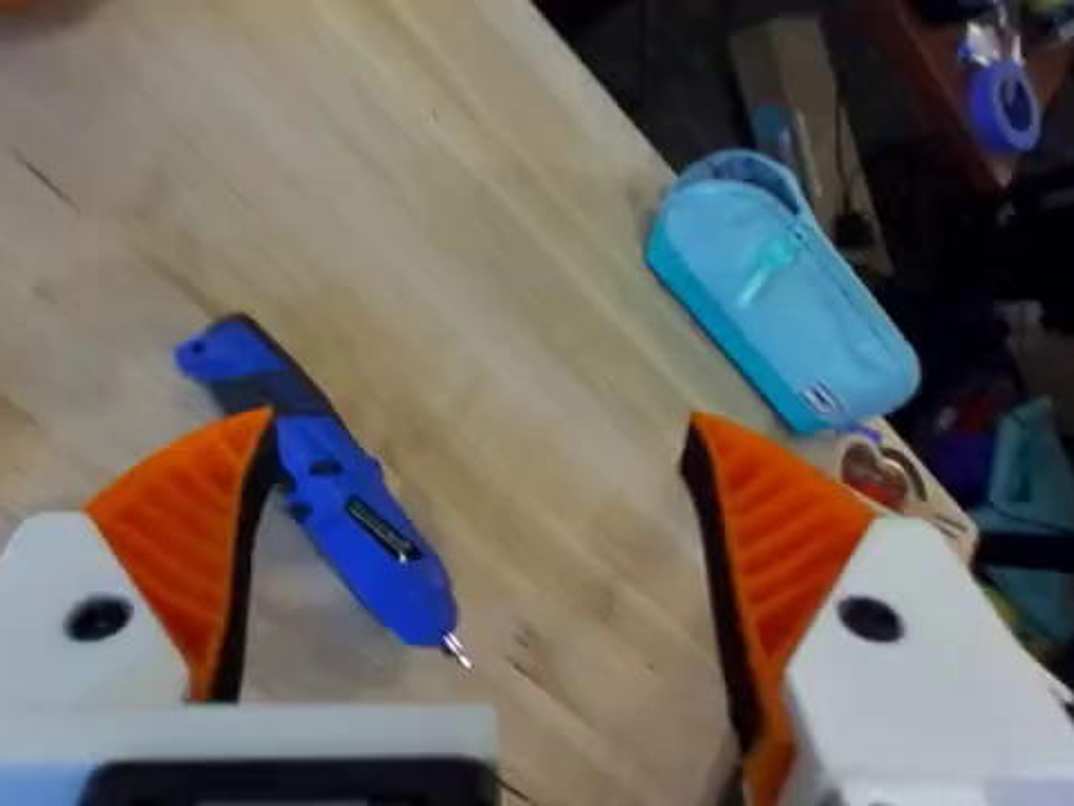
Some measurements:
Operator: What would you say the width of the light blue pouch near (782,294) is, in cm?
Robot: approx. 10.6 centimeters
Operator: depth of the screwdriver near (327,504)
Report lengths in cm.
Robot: approx. 41.8 centimeters
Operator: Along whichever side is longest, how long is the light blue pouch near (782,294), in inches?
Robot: approx. 9.4 inches
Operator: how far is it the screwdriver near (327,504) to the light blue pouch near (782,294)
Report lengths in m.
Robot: approx. 0.356 meters
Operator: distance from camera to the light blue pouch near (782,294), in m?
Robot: approx. 0.576 meters
